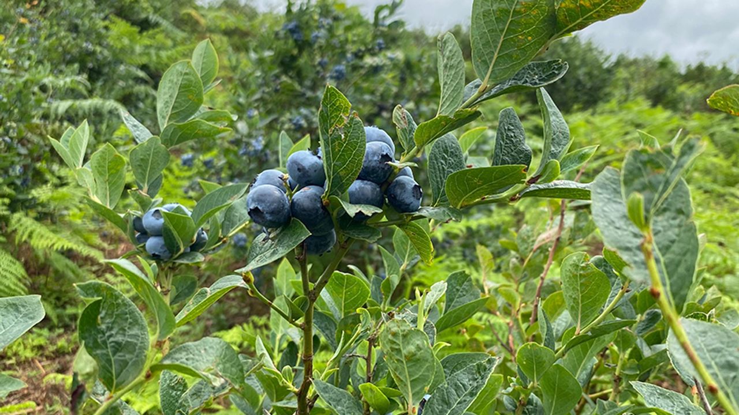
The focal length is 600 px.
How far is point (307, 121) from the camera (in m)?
0.956
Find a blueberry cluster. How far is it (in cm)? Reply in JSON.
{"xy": [313, 191], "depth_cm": 19.9}
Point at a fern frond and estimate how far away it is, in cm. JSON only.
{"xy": [47, 237], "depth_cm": 107.2}
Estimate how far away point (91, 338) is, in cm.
16.9
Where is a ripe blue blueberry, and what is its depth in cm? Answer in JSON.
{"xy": [311, 210], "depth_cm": 19.6}
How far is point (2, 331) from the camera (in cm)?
18.0
